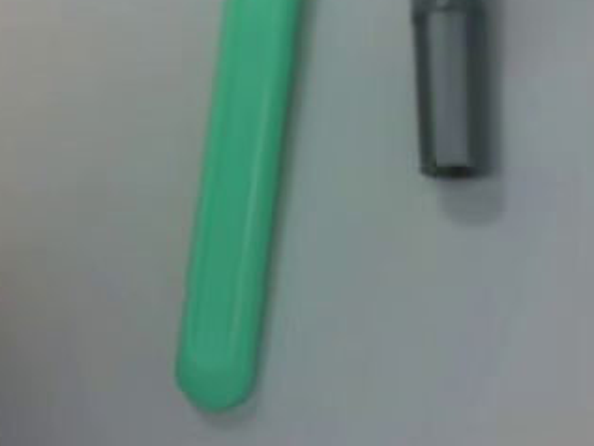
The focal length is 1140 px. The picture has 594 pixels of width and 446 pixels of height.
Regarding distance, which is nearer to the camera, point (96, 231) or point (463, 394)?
point (463, 394)

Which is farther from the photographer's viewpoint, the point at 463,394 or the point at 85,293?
the point at 85,293

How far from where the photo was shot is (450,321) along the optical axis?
0.22 metres

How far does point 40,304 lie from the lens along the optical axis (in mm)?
247

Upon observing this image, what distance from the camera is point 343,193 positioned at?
228 millimetres

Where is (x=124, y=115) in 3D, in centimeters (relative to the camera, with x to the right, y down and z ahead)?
(-3.8, -2.4, 24.8)

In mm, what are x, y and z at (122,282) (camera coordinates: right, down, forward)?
(-37, 13, 241)

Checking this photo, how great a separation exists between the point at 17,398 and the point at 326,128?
88 mm

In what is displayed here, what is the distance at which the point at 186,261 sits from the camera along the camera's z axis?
23.7 centimetres

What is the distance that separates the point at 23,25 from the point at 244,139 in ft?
0.23

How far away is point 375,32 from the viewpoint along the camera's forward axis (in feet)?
0.76

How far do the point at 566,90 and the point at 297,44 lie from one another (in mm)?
54

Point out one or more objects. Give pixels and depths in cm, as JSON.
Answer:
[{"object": "art knife", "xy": [244, 120], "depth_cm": 22.7}]

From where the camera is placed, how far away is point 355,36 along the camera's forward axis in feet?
0.76

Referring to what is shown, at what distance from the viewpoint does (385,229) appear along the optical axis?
224mm

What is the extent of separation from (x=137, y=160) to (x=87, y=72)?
2.6cm

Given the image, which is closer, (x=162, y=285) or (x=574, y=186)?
(x=574, y=186)

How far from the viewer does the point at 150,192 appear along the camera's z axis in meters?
0.24
